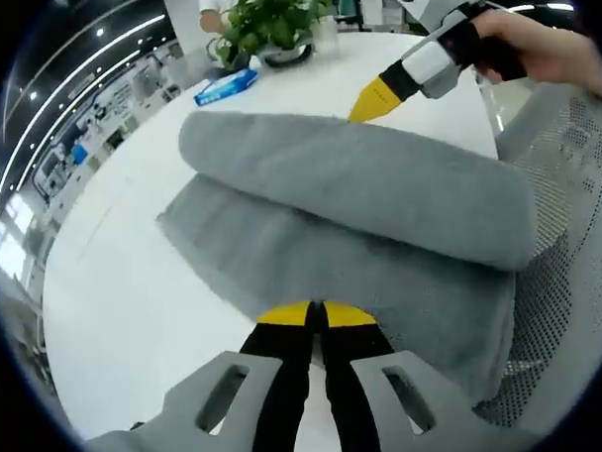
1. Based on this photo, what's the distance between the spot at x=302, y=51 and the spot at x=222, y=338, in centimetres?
Approximately 70.1 cm.
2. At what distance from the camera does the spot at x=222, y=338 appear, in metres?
Approximately 0.131 m.
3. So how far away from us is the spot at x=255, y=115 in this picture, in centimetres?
Approximately 17.0 cm.
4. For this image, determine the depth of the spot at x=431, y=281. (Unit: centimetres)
Approximately 11.1 cm.
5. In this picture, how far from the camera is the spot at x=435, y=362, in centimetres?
Approximately 8.5 cm.
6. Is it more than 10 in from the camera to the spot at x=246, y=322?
No.
